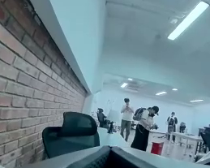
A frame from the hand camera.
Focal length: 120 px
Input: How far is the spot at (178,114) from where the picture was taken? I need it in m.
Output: 4.09 metres
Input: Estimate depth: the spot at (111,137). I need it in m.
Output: 1.53 metres
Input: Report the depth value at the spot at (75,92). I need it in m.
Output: 1.81 metres
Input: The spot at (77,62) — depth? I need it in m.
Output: 1.05 metres
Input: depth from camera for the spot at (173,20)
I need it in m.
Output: 1.87 metres
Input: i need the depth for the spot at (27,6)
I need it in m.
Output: 0.45 metres
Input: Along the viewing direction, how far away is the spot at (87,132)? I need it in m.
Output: 0.92 metres
